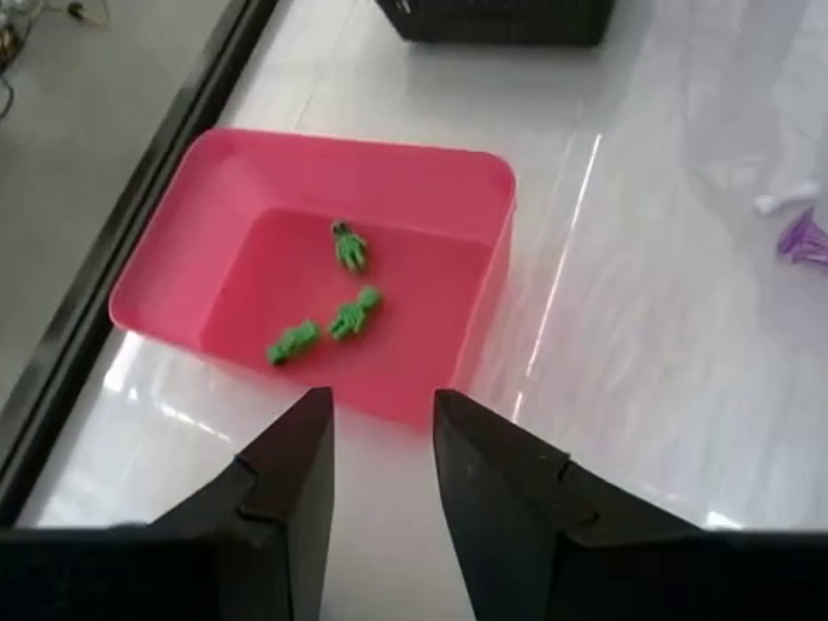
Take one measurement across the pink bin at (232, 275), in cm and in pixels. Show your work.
True size ~ 13.4 cm
Opposite edges: (277, 375), (359, 141)
Size in the image = sqrt((359 - 277)**2 + (375 - 141)**2) = 248 px
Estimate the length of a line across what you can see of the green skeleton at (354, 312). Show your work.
True size ~ 3.3 cm
Opposite edges: (337, 339), (371, 287)
Size in the image = sqrt((371 - 337)**2 + (339 - 287)**2) = 62 px
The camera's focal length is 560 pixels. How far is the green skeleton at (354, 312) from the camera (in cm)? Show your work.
Depth = focal length * true size / size in the image = 560 * 3.3 / 62 = 29.8 cm
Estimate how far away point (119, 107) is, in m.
1.956
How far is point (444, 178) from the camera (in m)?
0.269
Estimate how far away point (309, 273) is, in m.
0.335
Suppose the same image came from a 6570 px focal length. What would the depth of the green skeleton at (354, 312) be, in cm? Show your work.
Depth = focal length * true size / size in the image = 6570 * 3.3 / 62 = 349.7 cm
